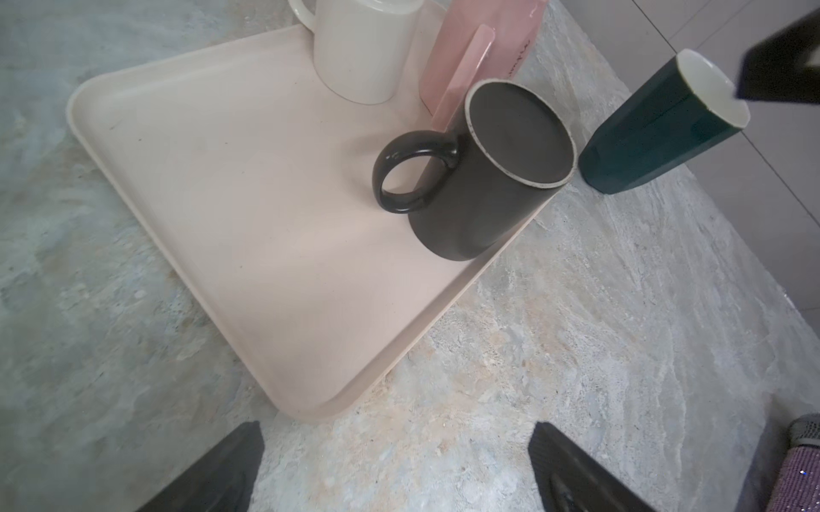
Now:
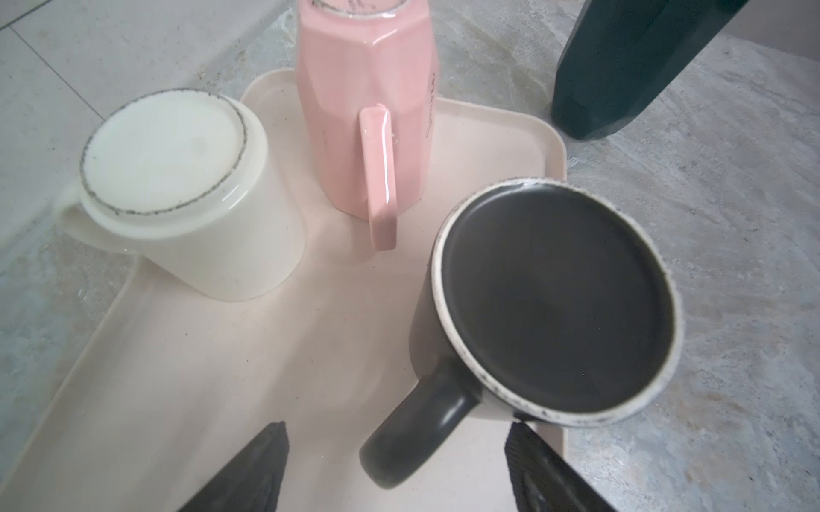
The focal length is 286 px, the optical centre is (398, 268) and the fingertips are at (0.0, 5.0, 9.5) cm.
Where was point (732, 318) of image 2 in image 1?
[605, 326]
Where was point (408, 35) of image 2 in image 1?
[526, 2]
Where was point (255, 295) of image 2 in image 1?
[345, 96]
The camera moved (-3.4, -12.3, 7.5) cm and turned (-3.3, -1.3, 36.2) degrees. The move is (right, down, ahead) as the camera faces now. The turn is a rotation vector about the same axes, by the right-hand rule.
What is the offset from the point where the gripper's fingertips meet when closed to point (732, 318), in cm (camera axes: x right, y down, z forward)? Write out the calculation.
Same point in image 1: (605, 326)
Lens distortion: small
Corrected for the turn = (605, 326) rotated by (3.3, 1.3, -36.2) degrees = (605, 173)
Disparity in y = 173 − 318 = -145 px
Pixels from centre = 173 − 268 = -95 px
Depth = (focal length × move down − pixels from centre × move ahead) / disparity = (286 × (-12.3) − (-95) × 7.5) / (-145) = (-3517.8 − (-712.5)) / (-145) = -2805.3 / (-145) = 19.3 cm
Right of the camera ≈ 22.6 cm
Down from the camera ≈ 3.2 cm
Offset = (right, down, depth) − fingertips = (22.6, 3.2, 19.3) − (0.0, 5.0, 9.5) = (22.6, -1.8, 9.8) cm
Between the fingers? no
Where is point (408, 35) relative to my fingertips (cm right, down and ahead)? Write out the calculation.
Same point in image 1: (526, 2)
Lens distortion: small, but non-square pixels can throw off triangulation
Estimated depth ≈ 11.8 cm
Right of the camera ≈ 0.4 cm
Down from the camera ≈ -9.0 cm
Offset = (right, down, depth) − fingertips = (0.4, -9.0, 11.8) − (0.0, 5.0, 9.5) = (0.4, -14.0, 2.3) cm
Between the fingers? no
